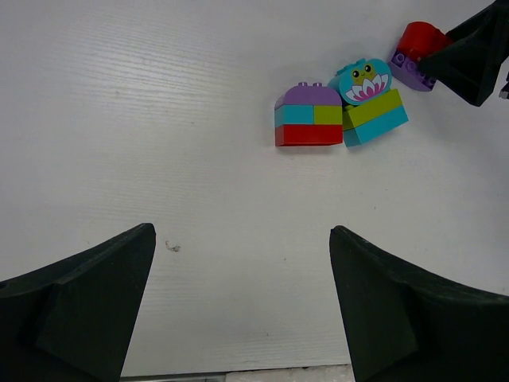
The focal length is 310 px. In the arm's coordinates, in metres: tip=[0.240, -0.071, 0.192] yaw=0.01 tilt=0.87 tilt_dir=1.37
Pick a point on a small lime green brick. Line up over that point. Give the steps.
Small lime green brick: at (326, 114)
Going straight down, the gripper lands at: (205, 206)
Gap right in the picture ≈ 0.116 m
Gap up in the picture ≈ 0.092 m
Picture right, in the arm's axes = (cos(yaw), sin(yaw)) = (cos(0.01), sin(0.01)) = (1.000, 0.010)
Picture up, in the arm's axes = (-sin(yaw), cos(yaw)) = (-0.010, 1.000)
Move = gap right × picture right + gap up × picture up = 0.116 × (1.000, 0.010) + 0.092 × (-0.010, 1.000) = (0.115, 0.093) m
Target = tip + move = (0.240, -0.071) + (0.115, 0.093) = (0.355, 0.022) m
Length of the move = √(0.115² + 0.093²) = 0.148 m
Lined up to begin with (within 0.02 m)? 0.148 ≥ 0.02, so no
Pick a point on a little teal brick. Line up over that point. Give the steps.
Little teal brick: at (289, 114)
Going straight down, the gripper lands at: (205, 206)
Gap right in the picture ≈ 0.077 m
Gap up in the picture ≈ 0.089 m
Picture right, in the arm's axes = (cos(yaw), sin(yaw)) = (cos(0.01), sin(0.01)) = (1.000, 0.010)
Picture up, in the arm's axes = (-sin(yaw), cos(yaw)) = (-0.010, 1.000)
Move = gap right × picture right + gap up × picture up = 0.077 × (1.000, 0.010) + 0.089 × (-0.010, 1.000) = (0.076, 0.090) m
Target = tip + move = (0.240, -0.071) + (0.076, 0.090) = (0.316, 0.019) m
Length of the move = √(0.076² + 0.090²) = 0.118 m
Lined up to begin with (within 0.02 m)? 0.118 ≥ 0.02, so no
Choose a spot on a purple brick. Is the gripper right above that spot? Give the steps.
Purple brick: at (301, 95)
Going straight down, the gripper lands at: (205, 206)
Gap right in the picture ≈ 0.089 m
Gap up in the picture ≈ 0.109 m
Picture right, in the arm's axes = (cos(yaw), sin(yaw)) = (cos(0.01), sin(0.01)) = (1.000, 0.010)
Picture up, in the arm's axes = (-sin(yaw), cos(yaw)) = (-0.010, 1.000)
Move = gap right × picture right + gap up × picture up = 0.089 × (1.000, 0.010) + 0.109 × (-0.010, 1.000) = (0.088, 0.110) m
Target = tip + move = (0.240, -0.071) + (0.088, 0.110) = (0.328, 0.039) m
Length of the move = √(0.088² + 0.110²) = 0.141 m
Lined up (within 0.02 m)? 0.141 ≥ 0.02, so no
